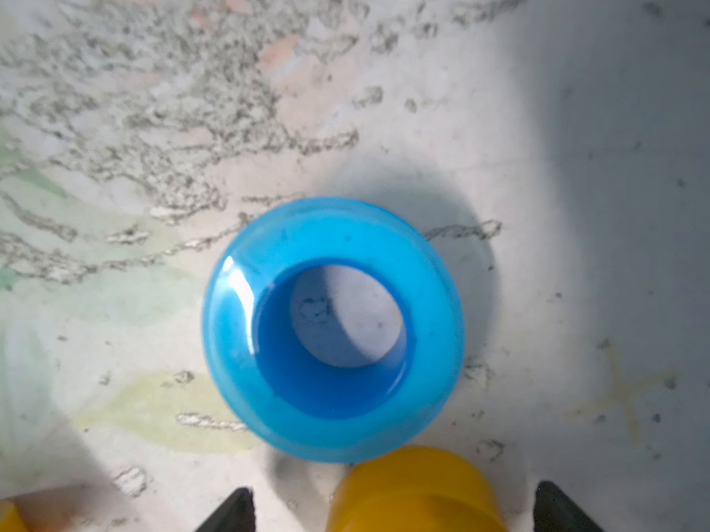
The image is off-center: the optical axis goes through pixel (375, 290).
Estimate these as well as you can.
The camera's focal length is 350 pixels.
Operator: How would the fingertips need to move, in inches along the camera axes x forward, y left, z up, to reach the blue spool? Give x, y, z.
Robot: (-0.7, 0.5, 1.1)
